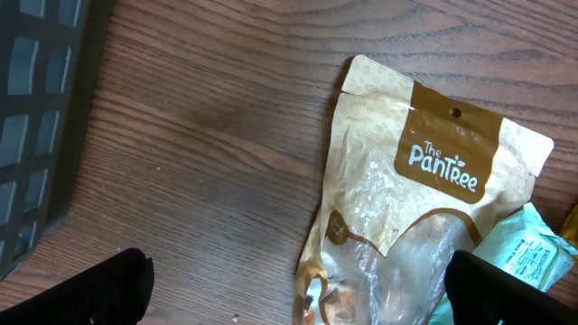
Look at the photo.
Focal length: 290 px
the snack bag at (x=424, y=208) vs pixel (x=198, y=108), which is further away Pixel (x=198, y=108)
What's the distance to pixel (x=131, y=67) from the camera position? 8 inches
Find the distance between pixel (x=150, y=40) and the snack bag at (x=424, y=208). 8 inches
Figure out the depth difference between pixel (x=80, y=178) and the closer pixel (x=46, y=111) 3 inches
Estimate the distance that separates pixel (x=80, y=178) and pixel (x=131, y=67). 4 inches
the depth at pixel (x=181, y=143)? 9 inches
Pixel (x=150, y=40): more than 5.1 inches from the lens or not? Reply YES or NO. YES
